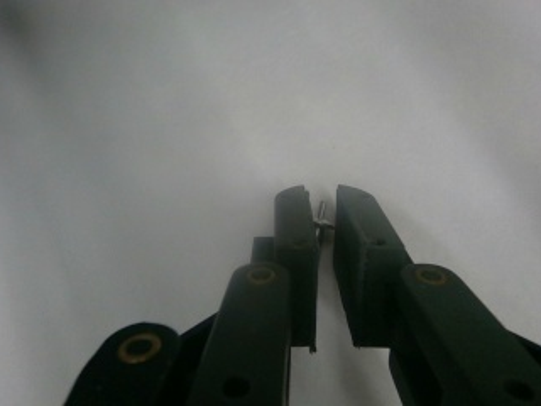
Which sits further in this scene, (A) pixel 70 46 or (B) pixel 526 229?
(A) pixel 70 46

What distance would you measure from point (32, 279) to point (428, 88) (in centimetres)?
14.2

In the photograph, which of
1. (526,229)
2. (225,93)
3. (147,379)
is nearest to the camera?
(147,379)

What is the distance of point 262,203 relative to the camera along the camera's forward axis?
0.381 feet

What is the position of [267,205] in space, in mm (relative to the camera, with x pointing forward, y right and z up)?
(116, -1, -1)

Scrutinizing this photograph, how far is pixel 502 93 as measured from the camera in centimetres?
11.9

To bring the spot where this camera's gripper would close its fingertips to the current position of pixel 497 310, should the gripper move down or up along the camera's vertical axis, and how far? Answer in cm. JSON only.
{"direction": "down", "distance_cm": 2.4}

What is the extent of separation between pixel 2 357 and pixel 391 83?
0.488 feet

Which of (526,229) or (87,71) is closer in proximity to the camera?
(526,229)

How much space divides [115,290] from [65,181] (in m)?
0.041

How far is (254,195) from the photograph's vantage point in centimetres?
11.7

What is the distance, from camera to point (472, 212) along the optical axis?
0.359 ft

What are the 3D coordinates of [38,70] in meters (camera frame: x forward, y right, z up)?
(0.138, -0.085, 0.049)

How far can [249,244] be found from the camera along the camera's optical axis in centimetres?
11.3

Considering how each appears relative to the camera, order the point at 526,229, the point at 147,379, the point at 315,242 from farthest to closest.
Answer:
the point at 526,229
the point at 315,242
the point at 147,379

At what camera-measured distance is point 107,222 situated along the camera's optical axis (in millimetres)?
119

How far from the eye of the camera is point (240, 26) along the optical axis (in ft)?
0.444

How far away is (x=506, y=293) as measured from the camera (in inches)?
4.04

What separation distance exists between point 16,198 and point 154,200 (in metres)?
0.047

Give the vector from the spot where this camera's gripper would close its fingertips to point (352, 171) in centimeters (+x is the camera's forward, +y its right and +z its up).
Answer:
(0.5, 1.2, 1.6)

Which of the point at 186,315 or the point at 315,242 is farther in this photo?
the point at 186,315

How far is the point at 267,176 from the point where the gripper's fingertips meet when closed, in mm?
22

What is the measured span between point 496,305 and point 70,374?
0.124 m

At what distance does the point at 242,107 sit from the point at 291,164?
27 millimetres

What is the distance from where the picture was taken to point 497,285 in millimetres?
103

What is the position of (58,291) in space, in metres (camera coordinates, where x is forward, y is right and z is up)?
(0.115, -0.065, -0.027)

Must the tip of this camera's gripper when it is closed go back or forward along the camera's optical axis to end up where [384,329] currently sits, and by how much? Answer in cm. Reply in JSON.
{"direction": "back", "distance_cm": 3.8}
